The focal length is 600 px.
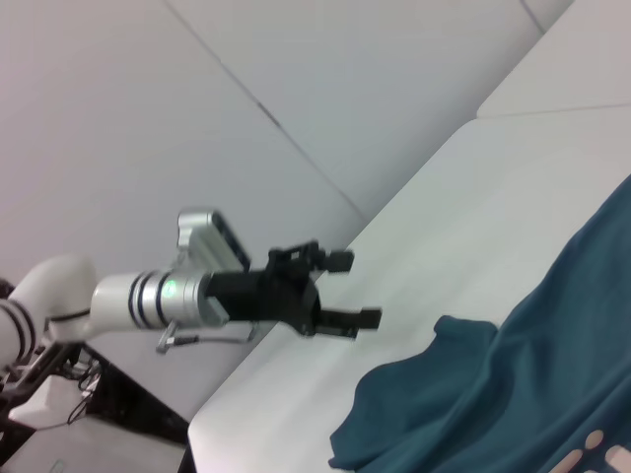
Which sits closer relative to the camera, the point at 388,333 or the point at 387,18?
the point at 388,333

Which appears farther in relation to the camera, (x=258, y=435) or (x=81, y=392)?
(x=81, y=392)

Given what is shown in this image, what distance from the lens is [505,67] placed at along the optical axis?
923mm

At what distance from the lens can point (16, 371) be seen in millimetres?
1442

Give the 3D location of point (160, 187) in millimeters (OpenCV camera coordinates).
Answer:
(-221, -70, 823)

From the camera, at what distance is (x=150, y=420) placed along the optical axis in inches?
70.72

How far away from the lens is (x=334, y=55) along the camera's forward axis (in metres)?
0.853

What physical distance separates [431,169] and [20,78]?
541mm

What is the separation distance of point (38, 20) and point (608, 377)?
0.733 m

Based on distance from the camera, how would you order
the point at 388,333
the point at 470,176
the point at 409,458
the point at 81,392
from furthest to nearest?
the point at 81,392 > the point at 470,176 > the point at 388,333 > the point at 409,458

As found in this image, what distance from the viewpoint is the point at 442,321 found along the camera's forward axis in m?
0.545

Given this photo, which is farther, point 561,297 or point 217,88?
point 217,88

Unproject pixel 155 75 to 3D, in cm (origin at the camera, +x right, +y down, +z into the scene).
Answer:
(-22.0, -21.7, 79.8)

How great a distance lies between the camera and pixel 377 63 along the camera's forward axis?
0.870 m

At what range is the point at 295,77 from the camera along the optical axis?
84.6 centimetres

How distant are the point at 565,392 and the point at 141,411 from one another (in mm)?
1608

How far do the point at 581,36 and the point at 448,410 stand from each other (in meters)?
0.565

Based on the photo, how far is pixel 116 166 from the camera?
80.1cm

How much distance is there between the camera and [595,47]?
733 mm

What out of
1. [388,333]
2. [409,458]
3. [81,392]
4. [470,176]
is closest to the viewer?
[409,458]

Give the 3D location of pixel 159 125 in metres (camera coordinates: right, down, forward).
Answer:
(-0.219, -0.153, 0.811)

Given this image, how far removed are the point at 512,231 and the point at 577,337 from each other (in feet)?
0.597

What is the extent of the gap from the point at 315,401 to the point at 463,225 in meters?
0.249
